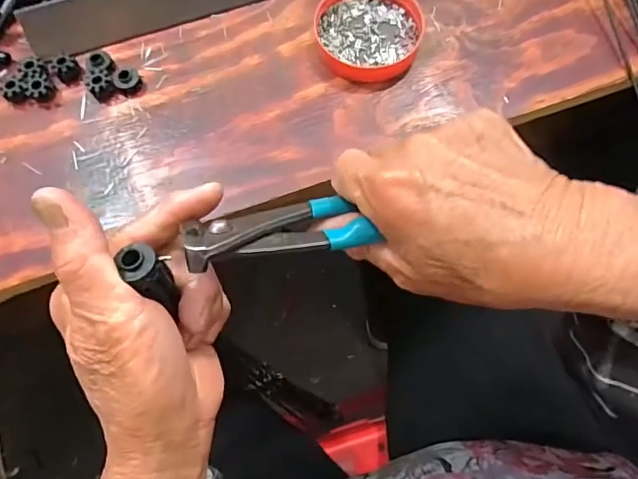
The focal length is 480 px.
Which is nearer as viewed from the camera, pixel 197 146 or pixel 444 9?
pixel 197 146

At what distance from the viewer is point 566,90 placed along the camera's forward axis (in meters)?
0.352

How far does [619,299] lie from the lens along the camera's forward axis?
0.183 metres

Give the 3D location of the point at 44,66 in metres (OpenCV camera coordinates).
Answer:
(-0.204, -0.129, 0.356)

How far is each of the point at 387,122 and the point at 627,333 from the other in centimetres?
20.1

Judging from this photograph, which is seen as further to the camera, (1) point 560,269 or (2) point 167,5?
(2) point 167,5

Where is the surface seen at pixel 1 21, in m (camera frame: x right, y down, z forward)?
(-0.247, -0.169, 0.372)

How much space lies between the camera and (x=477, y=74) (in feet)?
1.181

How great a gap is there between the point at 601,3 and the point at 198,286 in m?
0.382

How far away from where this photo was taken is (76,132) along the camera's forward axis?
34.8cm

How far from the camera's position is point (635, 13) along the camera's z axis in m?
0.370

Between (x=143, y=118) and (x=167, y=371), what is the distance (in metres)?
0.216

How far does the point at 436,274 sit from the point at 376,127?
0.558 ft

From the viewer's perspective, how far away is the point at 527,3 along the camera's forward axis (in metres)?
0.383

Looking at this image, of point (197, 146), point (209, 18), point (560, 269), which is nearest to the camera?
point (560, 269)

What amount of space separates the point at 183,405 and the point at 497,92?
0.299 meters

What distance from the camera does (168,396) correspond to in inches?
8.09

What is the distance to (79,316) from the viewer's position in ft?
0.640

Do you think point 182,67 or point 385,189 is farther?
point 182,67

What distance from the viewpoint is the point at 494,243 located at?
18.5cm

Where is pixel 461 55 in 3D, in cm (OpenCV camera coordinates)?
(10.9, -14.1, 36.5)

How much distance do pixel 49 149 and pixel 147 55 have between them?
0.327 ft

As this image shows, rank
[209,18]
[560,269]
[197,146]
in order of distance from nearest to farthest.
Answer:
[560,269]
[197,146]
[209,18]
